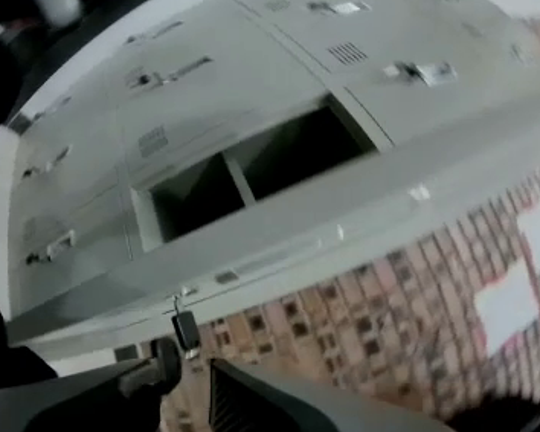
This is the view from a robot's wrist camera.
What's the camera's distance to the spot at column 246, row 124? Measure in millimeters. roughly 418 millimeters
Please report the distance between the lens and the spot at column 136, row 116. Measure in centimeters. roughly 46.8 centimeters
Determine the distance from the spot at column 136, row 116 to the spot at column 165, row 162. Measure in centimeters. roughly 18.0 centimeters
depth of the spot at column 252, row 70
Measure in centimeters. roughly 46.7 centimeters
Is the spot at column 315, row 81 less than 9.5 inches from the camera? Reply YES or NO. NO
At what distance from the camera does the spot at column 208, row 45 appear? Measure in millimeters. roughly 526 millimeters
